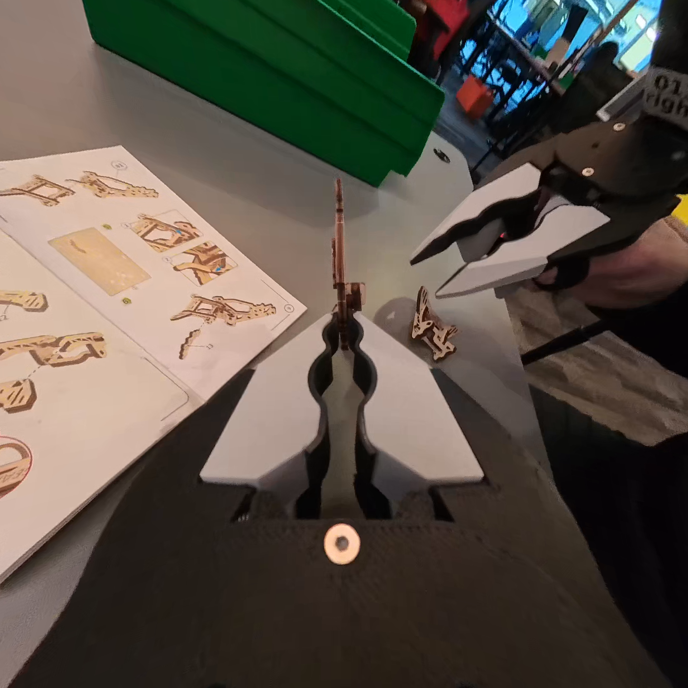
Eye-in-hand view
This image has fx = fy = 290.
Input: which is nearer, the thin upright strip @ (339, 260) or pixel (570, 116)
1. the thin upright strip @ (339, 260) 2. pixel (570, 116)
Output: 1.
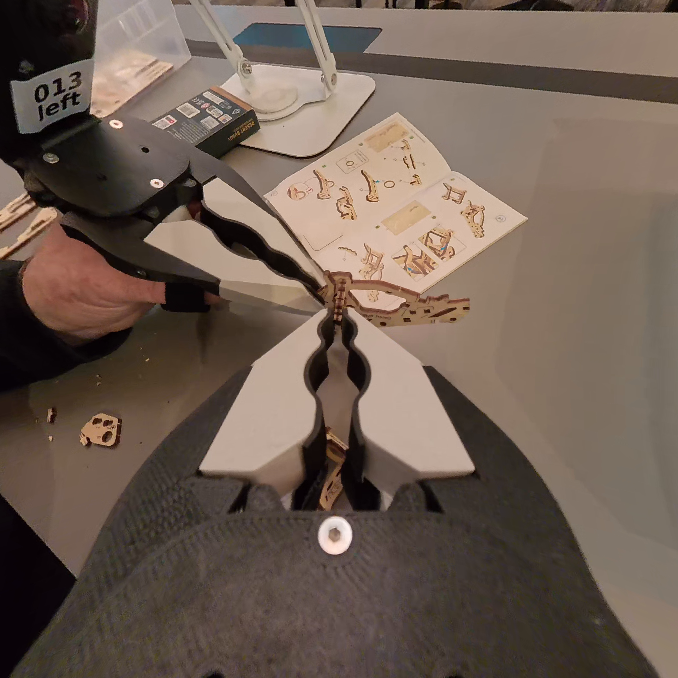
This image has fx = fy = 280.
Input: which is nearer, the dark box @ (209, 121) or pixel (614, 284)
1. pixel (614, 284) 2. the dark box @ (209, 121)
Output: 1.
